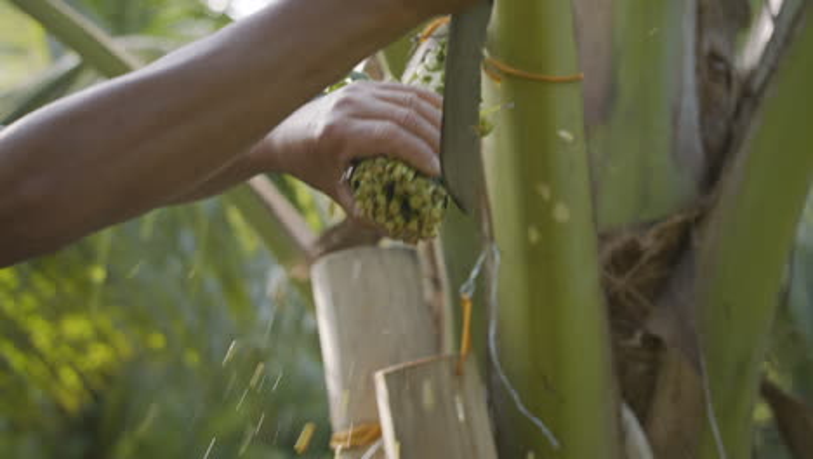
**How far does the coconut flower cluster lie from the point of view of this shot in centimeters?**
90

